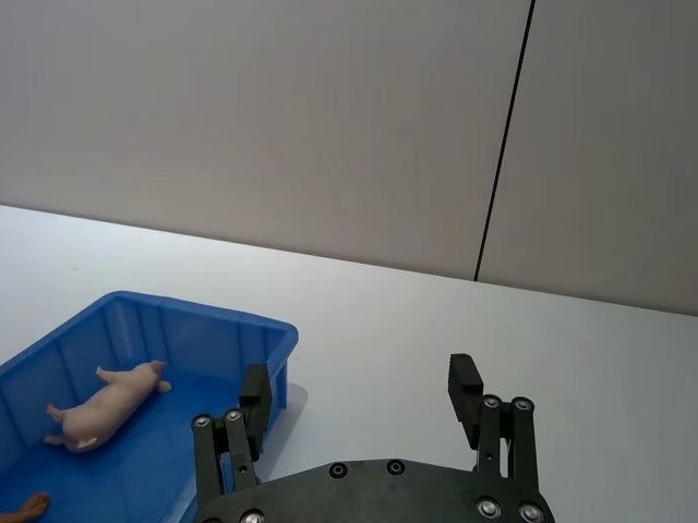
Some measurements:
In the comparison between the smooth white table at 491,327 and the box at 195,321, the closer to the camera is the box.
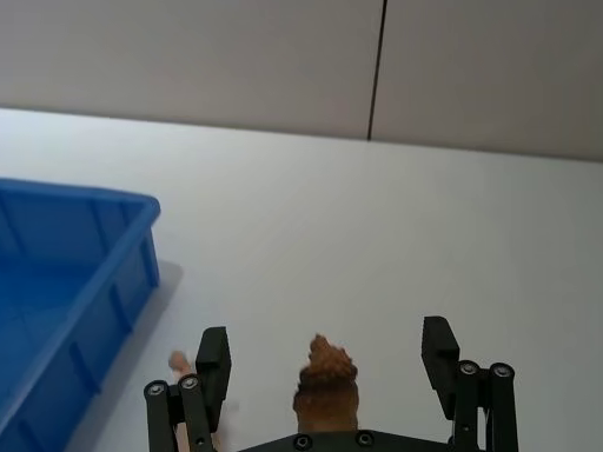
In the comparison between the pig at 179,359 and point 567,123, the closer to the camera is the pig at 179,359.
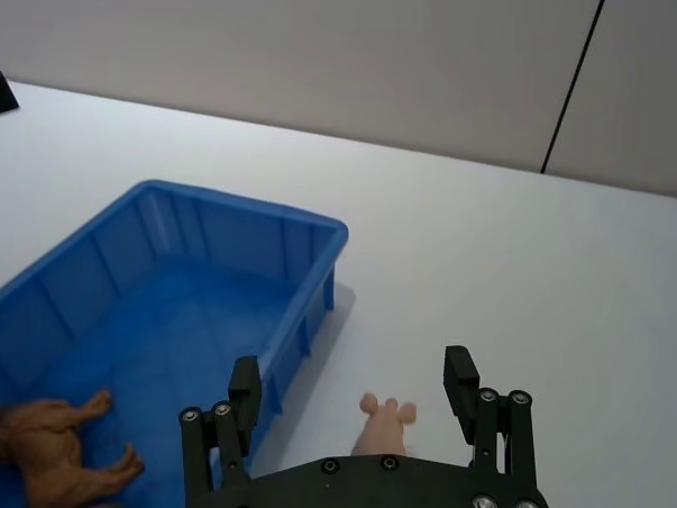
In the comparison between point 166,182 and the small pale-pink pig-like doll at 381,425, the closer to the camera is the small pale-pink pig-like doll at 381,425.
